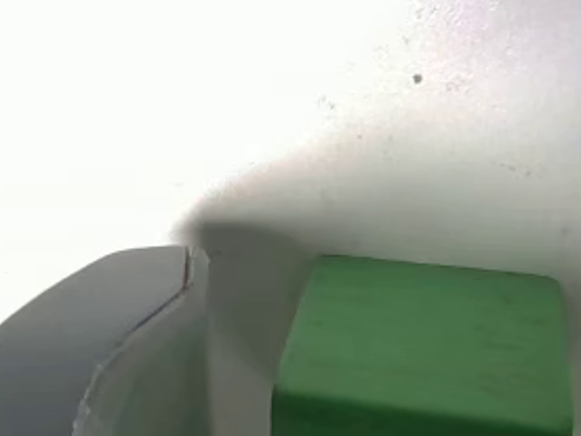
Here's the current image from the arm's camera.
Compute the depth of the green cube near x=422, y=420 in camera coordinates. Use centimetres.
10.9
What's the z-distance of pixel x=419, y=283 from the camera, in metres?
0.136
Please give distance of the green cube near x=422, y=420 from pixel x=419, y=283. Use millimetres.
32
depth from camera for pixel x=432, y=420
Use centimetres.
10.9
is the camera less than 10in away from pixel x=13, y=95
yes
